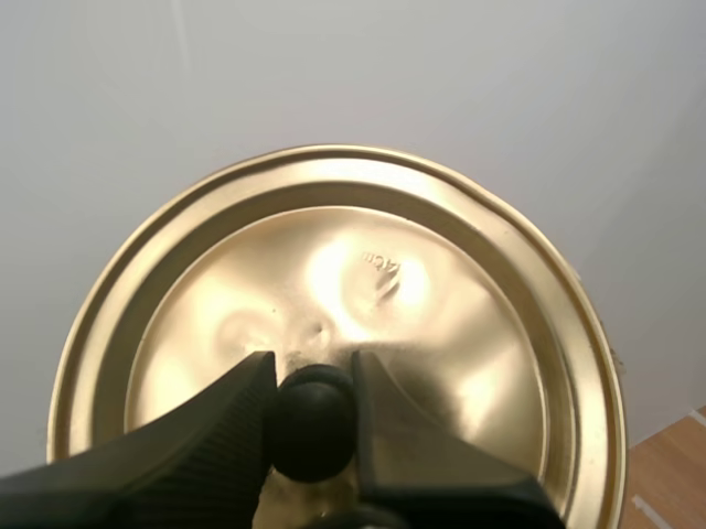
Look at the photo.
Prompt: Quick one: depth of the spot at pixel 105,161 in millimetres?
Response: 321 mm

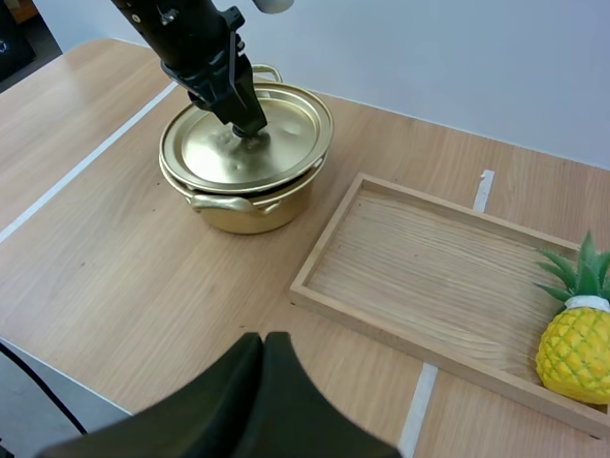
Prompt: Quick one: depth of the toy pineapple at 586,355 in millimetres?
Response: 262 mm

